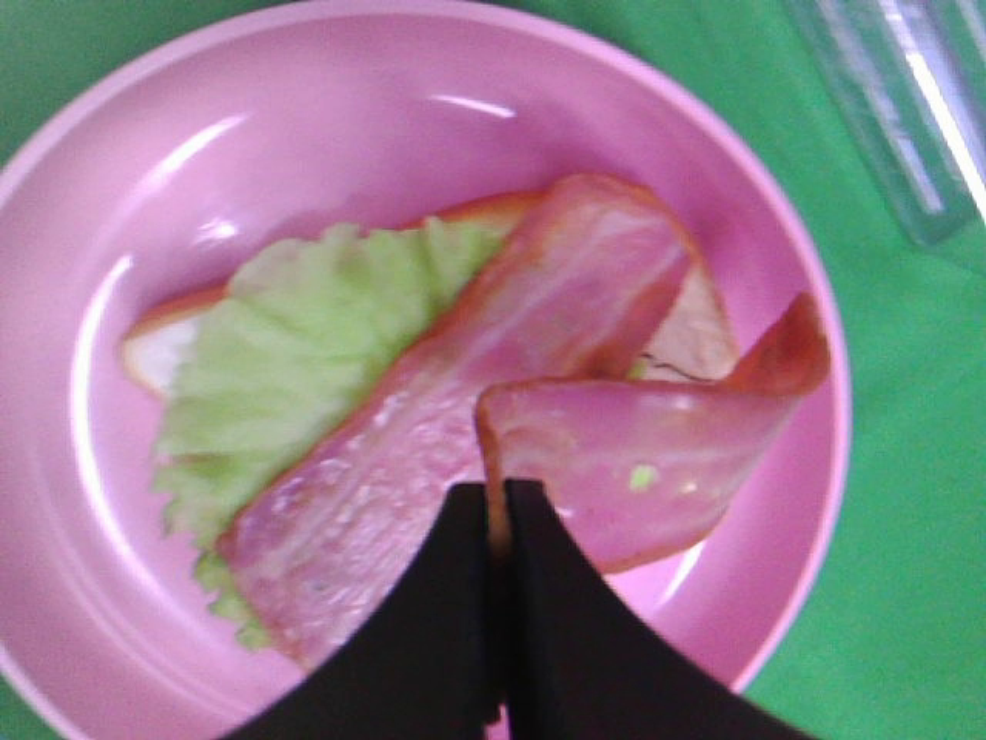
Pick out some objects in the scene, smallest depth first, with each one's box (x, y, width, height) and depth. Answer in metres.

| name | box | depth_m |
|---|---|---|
| green lettuce leaf | [154, 219, 348, 429] | 0.163 |
| pink bowl | [0, 0, 850, 740] | 0.168 |
| bread slice | [120, 191, 620, 208] | 0.183 |
| clear plastic container | [787, 0, 199, 274] | 0.201 |

